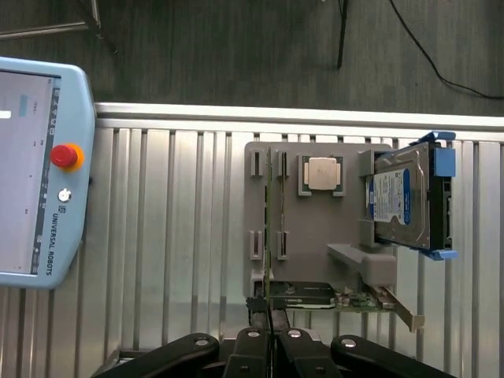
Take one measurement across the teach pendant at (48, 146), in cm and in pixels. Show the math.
Physical size ≈ 29.6 cm
Opposite edges: (48, 62), (48, 289)
Size in pixels = 289 - 62 = 227 px
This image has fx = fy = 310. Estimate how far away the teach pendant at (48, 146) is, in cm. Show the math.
Distance = focal length * physical size / size in pixels = 310 * 29.6 / 227 = 40.4 cm
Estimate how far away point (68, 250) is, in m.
0.396
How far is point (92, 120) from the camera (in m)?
0.408
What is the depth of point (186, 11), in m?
1.295
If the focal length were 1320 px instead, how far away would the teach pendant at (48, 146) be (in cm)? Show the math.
Distance = focal length * physical size / size in pixels = 1320 * 29.6 / 227 = 172.1 cm
